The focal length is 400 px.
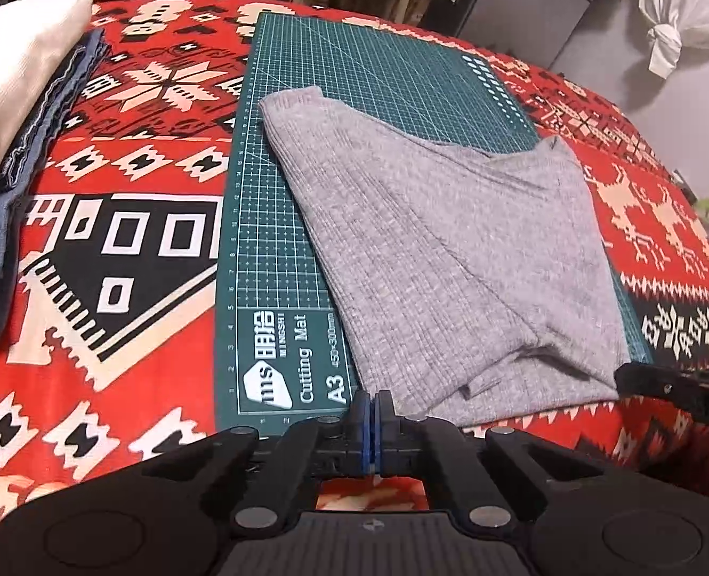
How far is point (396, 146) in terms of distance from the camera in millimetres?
241

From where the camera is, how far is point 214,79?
27.8 centimetres

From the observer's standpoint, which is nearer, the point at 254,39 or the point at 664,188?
the point at 254,39

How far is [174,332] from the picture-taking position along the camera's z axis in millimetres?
167

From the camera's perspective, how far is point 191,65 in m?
0.28

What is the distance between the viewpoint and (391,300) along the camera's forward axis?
18.8 cm

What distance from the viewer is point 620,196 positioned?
0.36m

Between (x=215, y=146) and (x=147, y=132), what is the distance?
0.172 ft

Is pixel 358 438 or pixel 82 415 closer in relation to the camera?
pixel 358 438

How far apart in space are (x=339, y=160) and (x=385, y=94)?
141mm

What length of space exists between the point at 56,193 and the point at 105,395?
0.14m

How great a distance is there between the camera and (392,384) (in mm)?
168

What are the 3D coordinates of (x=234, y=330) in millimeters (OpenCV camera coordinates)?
(-55, 19, 174)

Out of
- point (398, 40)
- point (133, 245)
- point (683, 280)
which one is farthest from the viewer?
point (398, 40)

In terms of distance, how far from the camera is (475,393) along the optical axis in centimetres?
17.5

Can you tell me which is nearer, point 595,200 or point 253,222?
point 253,222

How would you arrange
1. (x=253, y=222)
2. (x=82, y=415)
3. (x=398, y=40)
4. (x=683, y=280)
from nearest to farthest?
(x=82, y=415) → (x=253, y=222) → (x=683, y=280) → (x=398, y=40)

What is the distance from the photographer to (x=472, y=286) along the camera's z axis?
0.20 meters

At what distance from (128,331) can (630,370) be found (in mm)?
278

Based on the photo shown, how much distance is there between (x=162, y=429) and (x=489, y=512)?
0.445ft

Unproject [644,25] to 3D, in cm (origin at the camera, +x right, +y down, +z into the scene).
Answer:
(112.1, -107.6, 98.9)

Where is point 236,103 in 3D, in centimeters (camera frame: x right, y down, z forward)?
(-8.9, -13.8, 26.6)

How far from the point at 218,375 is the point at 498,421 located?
0.14 m
